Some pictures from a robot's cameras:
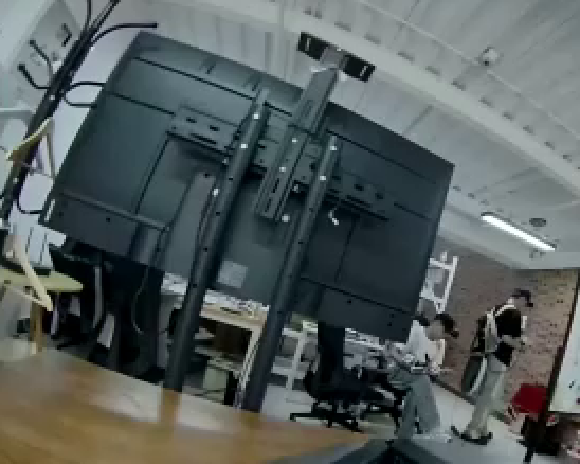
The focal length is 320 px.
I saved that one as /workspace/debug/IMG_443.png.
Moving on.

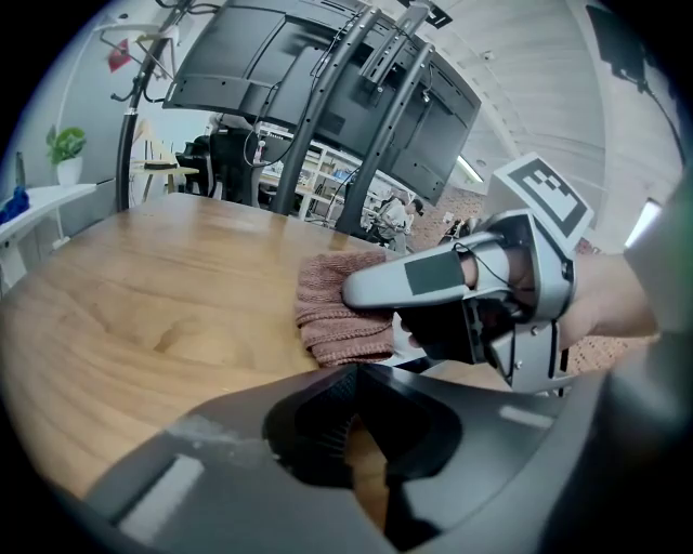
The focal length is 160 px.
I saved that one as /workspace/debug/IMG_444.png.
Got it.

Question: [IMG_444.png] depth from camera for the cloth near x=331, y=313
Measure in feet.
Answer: 0.4 feet.

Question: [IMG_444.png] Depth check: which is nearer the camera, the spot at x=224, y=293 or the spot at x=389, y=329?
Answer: Looks like the spot at x=389, y=329.

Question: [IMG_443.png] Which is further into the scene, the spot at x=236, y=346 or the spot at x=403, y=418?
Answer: My answer is the spot at x=236, y=346.

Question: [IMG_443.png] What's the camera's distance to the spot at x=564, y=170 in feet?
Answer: The camera is 6.7 feet from the spot at x=564, y=170.

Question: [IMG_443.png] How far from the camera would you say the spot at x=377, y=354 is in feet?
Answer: The depth is 9.0 feet.

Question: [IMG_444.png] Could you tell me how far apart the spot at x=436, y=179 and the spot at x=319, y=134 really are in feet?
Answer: approx 1.7 feet

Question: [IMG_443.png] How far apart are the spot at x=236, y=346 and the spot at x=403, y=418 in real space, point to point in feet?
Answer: Around 5.7 feet.

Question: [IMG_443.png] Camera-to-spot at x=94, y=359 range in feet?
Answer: It's 4.8 feet away.

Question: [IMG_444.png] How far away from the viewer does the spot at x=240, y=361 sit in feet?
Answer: 0.3 feet from the camera.

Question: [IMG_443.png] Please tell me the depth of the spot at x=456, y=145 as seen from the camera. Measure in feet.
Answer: It's 8.9 feet away.

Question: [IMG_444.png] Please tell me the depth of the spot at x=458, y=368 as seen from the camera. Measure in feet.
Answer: 0.6 feet.

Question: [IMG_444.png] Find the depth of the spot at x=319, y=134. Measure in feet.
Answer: It's roughly 1.3 feet from the lens.

